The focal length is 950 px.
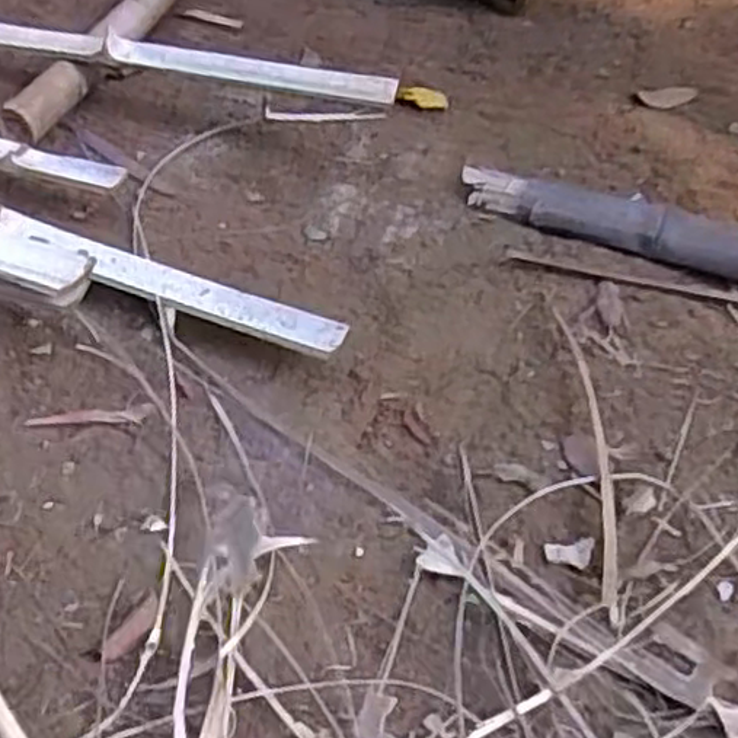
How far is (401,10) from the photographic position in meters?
1.594

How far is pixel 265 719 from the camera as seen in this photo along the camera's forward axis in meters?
0.666

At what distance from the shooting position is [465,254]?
1106 mm

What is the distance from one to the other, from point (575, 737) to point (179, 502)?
14.19 inches

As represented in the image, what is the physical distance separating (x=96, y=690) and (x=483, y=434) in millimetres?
404

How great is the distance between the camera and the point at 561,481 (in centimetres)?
83.1

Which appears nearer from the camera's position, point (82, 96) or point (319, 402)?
point (319, 402)

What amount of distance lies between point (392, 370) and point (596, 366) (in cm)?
20.8

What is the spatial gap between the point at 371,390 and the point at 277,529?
0.584 ft

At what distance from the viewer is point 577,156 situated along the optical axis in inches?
51.32

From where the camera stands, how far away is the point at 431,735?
675 millimetres

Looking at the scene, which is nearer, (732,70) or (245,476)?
(245,476)

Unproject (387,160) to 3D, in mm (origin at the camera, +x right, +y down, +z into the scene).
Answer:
(23, -275, 1246)

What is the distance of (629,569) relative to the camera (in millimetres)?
787

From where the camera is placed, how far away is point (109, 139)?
1221mm

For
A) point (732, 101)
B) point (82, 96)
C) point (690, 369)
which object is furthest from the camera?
point (732, 101)

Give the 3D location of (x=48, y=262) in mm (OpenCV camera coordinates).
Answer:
(-299, -99, 854)

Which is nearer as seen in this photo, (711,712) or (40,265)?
(711,712)

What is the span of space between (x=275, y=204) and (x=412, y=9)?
2.090ft

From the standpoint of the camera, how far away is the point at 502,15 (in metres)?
1.616

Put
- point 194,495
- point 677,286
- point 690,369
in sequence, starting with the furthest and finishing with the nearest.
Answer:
point 677,286 → point 690,369 → point 194,495

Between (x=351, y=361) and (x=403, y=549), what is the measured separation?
0.750 ft

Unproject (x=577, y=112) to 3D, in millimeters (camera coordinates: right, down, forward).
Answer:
(299, -374, 1400)
